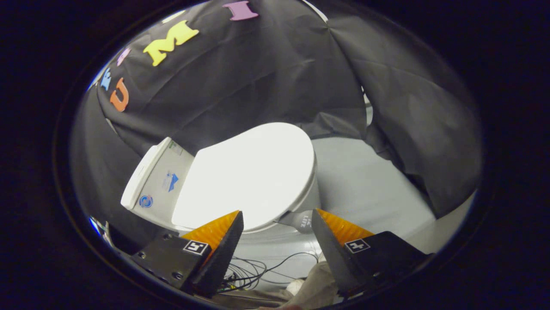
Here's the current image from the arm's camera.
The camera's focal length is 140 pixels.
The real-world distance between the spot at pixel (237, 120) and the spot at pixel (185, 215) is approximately 811 mm.
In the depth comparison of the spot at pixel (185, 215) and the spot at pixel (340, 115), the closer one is the spot at pixel (185, 215).
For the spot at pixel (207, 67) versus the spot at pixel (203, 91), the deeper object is the spot at pixel (203, 91).
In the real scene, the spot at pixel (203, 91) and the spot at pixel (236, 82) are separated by 227 mm, point to point.
